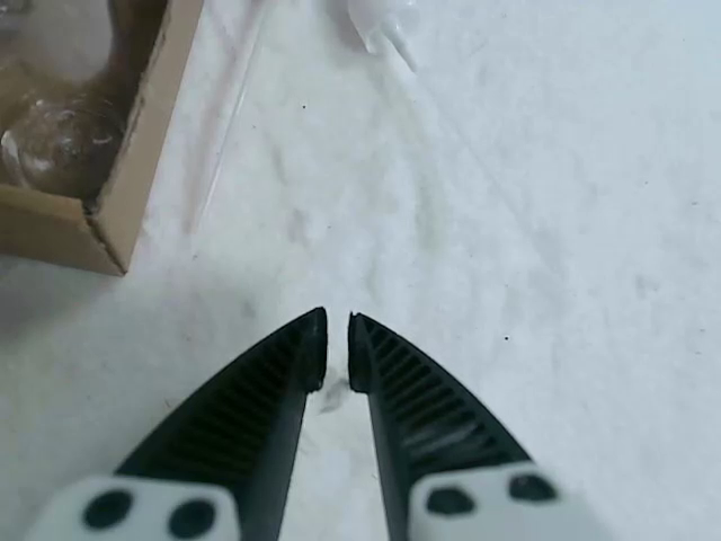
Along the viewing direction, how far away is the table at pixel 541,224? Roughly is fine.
Approx. 24 cm.
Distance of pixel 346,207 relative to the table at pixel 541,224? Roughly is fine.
Approx. 9 cm.
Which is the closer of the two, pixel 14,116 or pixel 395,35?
Pixel 14,116.
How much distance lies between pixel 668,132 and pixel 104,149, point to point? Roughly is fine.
Approx. 28 cm.
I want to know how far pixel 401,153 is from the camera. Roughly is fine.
Approx. 23 cm.
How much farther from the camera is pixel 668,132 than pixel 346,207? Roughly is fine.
Approx. 7 cm.
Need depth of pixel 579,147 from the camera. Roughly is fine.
Approx. 26 cm.
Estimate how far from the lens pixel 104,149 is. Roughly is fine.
Approx. 18 cm.
